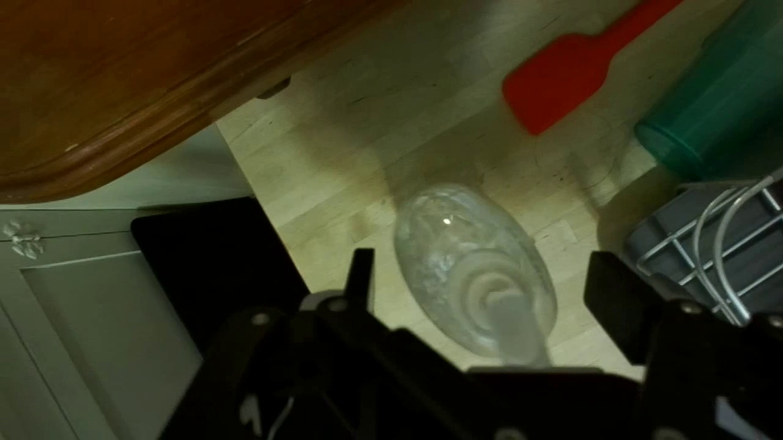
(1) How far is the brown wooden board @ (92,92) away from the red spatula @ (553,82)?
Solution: Looks like 12.9 inches.
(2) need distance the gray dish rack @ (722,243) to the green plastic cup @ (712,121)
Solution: roughly 3.6 inches
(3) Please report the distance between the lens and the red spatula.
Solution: I'd say 14.8 inches.
